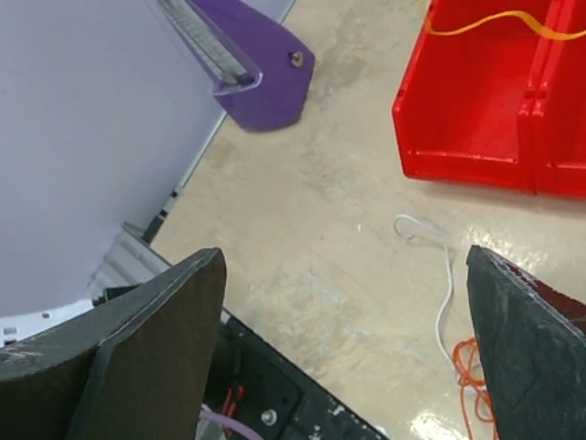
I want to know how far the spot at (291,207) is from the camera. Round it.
It's roughly 60 cm from the lens.

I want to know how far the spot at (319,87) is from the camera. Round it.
It's roughly 64 cm from the lens.

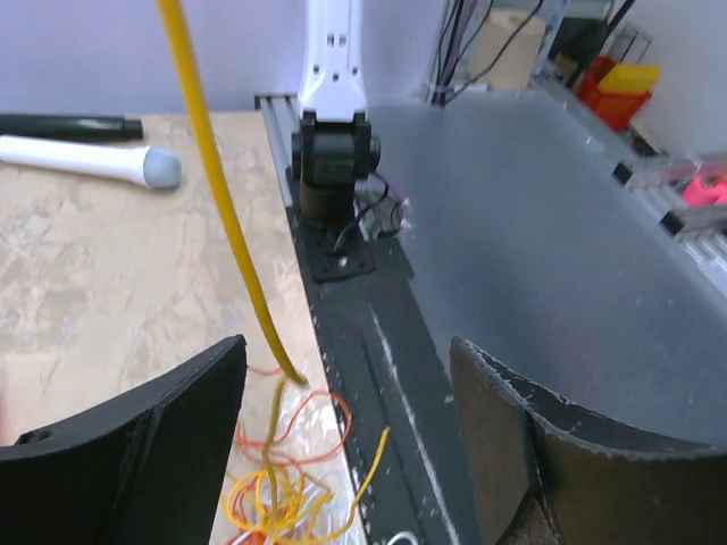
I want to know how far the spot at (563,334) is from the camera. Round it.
It's roughly 47 cm from the lens.

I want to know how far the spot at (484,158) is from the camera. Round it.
It's roughly 68 cm from the lens.

